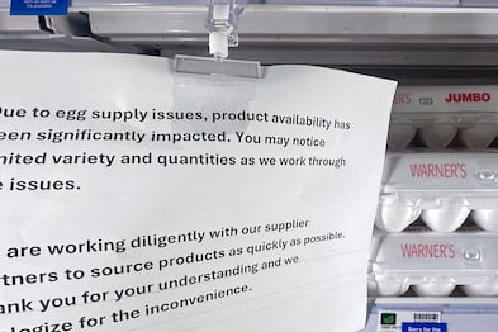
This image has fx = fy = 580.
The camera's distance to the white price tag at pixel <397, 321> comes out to 57.7cm.
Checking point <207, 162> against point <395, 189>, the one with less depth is point <207, 162>.
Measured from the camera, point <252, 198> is 46.5cm away.
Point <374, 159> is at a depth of 52.9cm.
